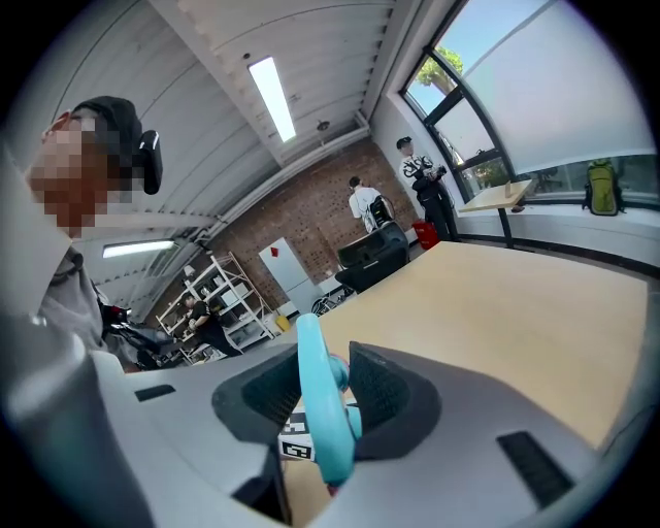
<question>does the point at 332,126 sit further than 1 metre away from the lens</question>
<answer>yes</answer>
<question>What distance separates the point at 421,207 from the camera?</question>
<answer>2.81 metres</answer>
<question>Estimate how far from the lens the point at 202,358 is.</question>
<answer>3.30 metres</answer>
<question>Where along the depth axis is the point at 310,258, counting from the camera?</question>
<answer>3.23 metres</answer>
